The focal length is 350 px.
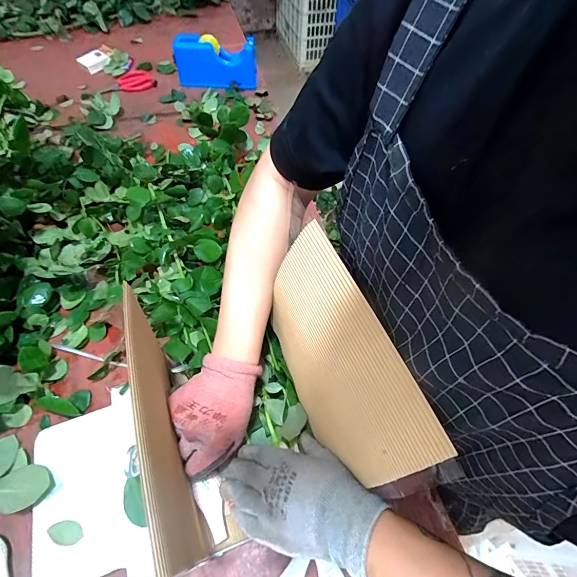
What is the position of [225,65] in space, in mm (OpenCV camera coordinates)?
(-164, -578, 903)

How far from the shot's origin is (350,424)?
11.43 inches

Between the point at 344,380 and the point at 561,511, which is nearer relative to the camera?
the point at 561,511

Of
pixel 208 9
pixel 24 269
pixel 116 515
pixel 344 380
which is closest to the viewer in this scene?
pixel 344 380

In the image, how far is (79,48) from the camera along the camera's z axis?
3.542 feet

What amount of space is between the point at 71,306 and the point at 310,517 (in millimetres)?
481

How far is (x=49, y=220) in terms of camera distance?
0.61 m

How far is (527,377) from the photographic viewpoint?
0.530 ft

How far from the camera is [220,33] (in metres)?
1.30

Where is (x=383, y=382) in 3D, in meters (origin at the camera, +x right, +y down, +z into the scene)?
(0.070, 0.070, 0.257)

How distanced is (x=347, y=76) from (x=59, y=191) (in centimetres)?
59.2

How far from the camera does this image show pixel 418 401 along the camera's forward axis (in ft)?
0.78

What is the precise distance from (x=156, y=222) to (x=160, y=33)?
1.08 metres

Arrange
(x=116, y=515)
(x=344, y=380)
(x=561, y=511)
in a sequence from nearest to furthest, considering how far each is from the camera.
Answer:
(x=561, y=511) < (x=344, y=380) < (x=116, y=515)

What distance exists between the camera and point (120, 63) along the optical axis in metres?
1.00

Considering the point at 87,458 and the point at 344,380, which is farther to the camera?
the point at 87,458

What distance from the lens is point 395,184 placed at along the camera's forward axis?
218 millimetres

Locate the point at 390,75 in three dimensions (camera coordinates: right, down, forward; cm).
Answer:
(6.1, -12.7, 20.8)

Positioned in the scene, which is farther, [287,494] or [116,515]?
[116,515]

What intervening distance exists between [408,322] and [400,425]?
0.238ft

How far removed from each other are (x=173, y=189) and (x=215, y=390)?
1.359 feet

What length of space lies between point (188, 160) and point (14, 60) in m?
0.72

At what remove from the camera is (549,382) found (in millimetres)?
154
